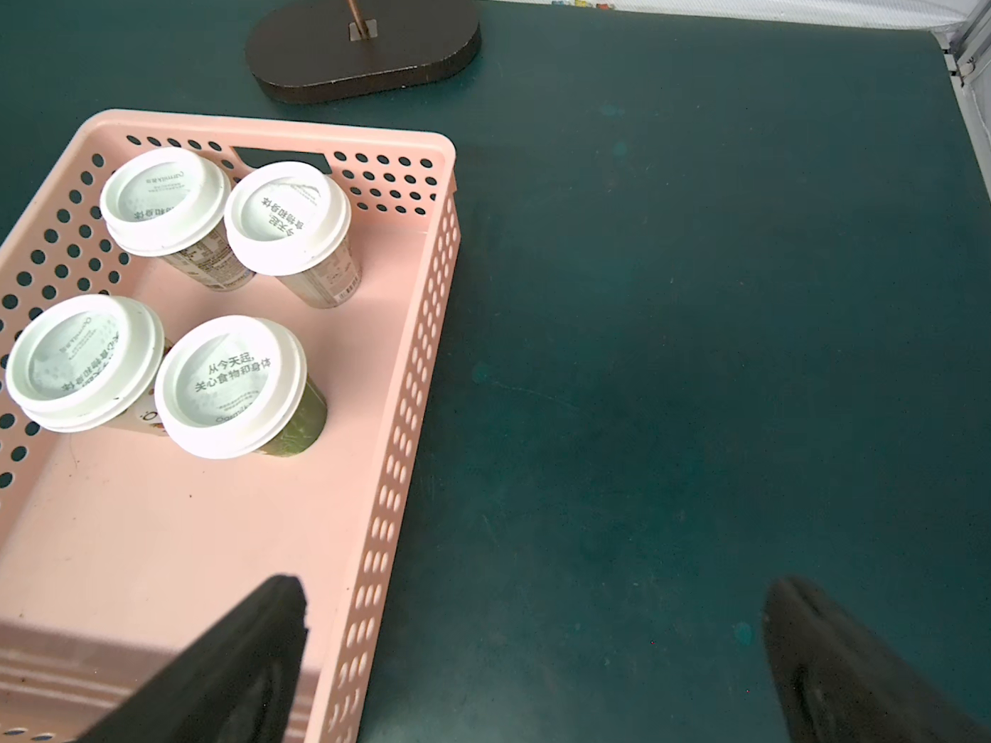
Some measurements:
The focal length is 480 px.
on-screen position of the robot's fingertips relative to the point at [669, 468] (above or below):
Below
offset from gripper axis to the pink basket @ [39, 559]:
Left: 11.5 inches, then down: 6.0 inches
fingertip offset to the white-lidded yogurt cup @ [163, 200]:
Left: 9.3 inches, then up: 0.9 inches, then forward: 9.7 inches
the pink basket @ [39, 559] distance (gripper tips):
14.1 inches
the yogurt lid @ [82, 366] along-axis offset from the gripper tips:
6.4 inches
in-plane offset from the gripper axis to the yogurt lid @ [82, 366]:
Left: 9.7 inches, then down: 1.8 inches
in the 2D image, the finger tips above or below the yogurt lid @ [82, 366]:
Below
